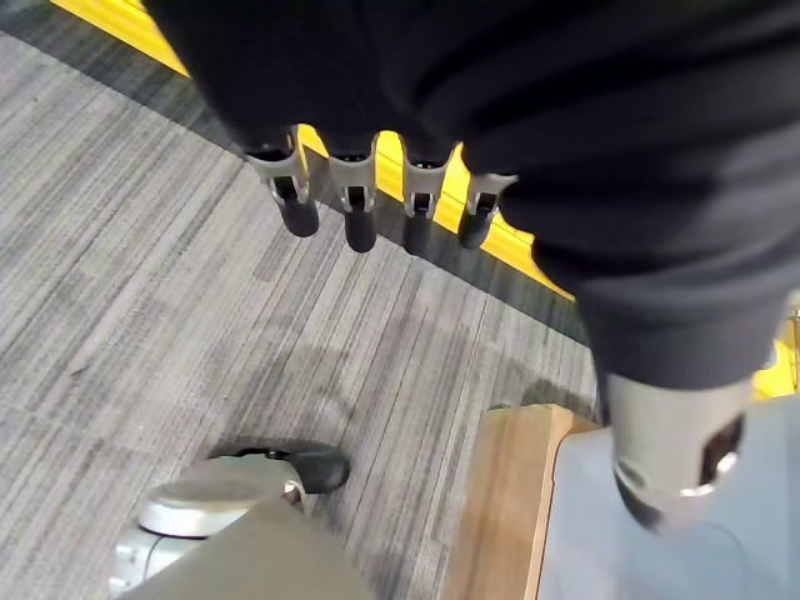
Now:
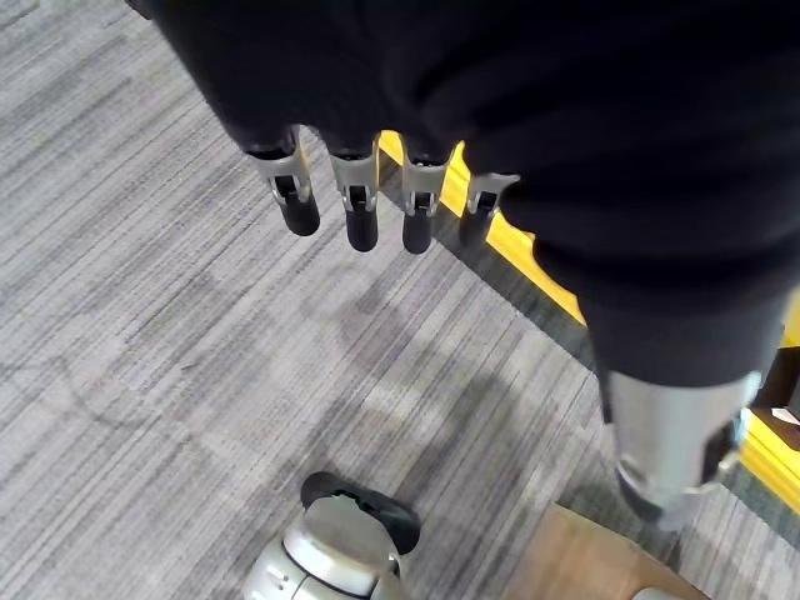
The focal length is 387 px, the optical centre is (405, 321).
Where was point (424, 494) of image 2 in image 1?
[368, 436]
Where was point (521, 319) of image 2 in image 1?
[418, 260]
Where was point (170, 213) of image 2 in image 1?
[18, 217]
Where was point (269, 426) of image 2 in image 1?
[189, 412]
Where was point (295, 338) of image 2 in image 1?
[196, 318]
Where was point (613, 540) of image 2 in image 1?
[535, 414]
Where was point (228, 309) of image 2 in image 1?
[109, 304]
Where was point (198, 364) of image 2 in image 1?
[89, 366]
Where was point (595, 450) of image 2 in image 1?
[508, 358]
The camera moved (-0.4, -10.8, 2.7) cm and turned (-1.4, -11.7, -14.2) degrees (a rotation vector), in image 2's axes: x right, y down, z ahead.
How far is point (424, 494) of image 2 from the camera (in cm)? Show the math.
Match in image 1: (368, 436)
Lens distortion: small
With the camera's turn undone = (368, 436) rotated by (1.4, 11.7, 14.2) degrees = (421, 423)
Shift in y = 423 - 494 = -71 px
Pixels from centre = 423 - 321 = 102 px
Depth = (focal length × move down - pixels from centre × move ahead) / shift = (387 × (-10.8) - 102 × 2.7) / (-71) = (-4179.6 - 275.4) / (-71) = -4455 / (-71) = 62.7 cm
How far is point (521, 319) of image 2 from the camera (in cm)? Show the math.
Match in image 1: (418, 260)
Lens distortion: small
With the camera's turn undone = (418, 260) rotated by (1.4, 11.7, 14.2) degrees = (515, 263)
Shift in y = 263 - 319 = -56 px
Pixels from centre = 263 - 321 = -58 px
Depth = (focal length × move down - pixels from centre × move ahead) / shift = (387 × (-10.8) - (-58) × 2.7) / (-56) = (-4179.6 - (-156.6)) / (-56) = -4023 / (-56) = 71.8 cm
